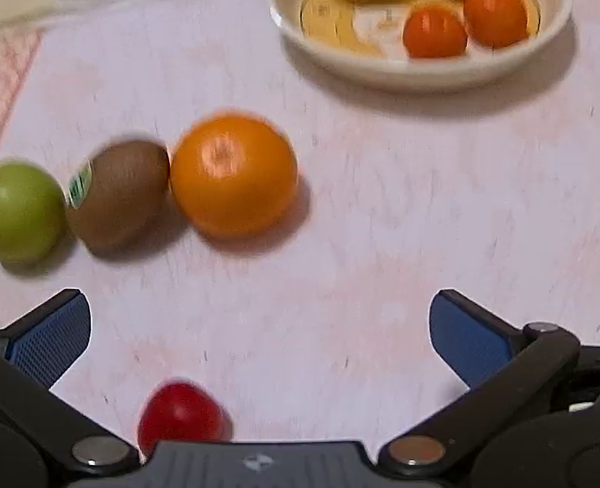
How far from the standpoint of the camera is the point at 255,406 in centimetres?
20.9

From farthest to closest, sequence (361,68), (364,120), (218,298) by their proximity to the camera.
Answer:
(364,120)
(361,68)
(218,298)

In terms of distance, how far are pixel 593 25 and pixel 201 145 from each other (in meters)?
0.272

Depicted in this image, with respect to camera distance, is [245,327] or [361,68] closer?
[245,327]

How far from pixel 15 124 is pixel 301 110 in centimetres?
20.9

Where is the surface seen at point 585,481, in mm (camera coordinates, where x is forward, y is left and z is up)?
(52, -33, -29)

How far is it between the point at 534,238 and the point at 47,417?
0.714ft

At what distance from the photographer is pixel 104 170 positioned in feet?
0.768

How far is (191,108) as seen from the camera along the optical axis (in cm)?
31.3

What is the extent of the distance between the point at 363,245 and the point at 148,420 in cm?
12.0

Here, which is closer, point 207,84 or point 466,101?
point 466,101

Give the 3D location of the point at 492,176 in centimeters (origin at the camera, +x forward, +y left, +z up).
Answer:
(25.2, -9.5, 3.1)

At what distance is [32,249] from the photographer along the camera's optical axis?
0.818 ft

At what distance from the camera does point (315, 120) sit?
0.956ft

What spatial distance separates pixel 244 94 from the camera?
31.4cm

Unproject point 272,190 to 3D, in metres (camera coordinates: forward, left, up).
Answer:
(0.233, 0.012, 0.023)

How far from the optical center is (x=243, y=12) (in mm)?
364

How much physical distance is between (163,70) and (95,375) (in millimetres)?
212

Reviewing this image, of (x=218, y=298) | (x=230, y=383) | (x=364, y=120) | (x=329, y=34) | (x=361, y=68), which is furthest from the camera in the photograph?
(x=329, y=34)

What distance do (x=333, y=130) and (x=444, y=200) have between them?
74 millimetres

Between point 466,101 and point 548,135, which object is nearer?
point 548,135

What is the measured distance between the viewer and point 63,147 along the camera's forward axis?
0.315m

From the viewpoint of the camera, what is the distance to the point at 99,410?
0.215m
